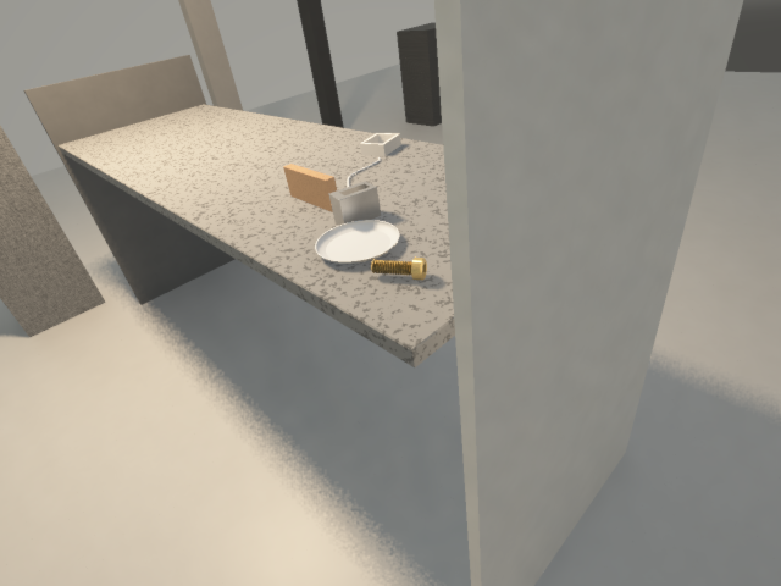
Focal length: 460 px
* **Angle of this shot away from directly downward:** 56°
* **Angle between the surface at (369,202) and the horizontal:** 90°
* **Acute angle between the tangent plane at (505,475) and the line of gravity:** 0°
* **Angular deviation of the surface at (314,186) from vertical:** 0°
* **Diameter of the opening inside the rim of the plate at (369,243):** 5 inches
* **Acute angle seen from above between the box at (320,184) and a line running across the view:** 47°
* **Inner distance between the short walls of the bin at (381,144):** 3 inches
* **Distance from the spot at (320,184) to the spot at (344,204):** 4 inches
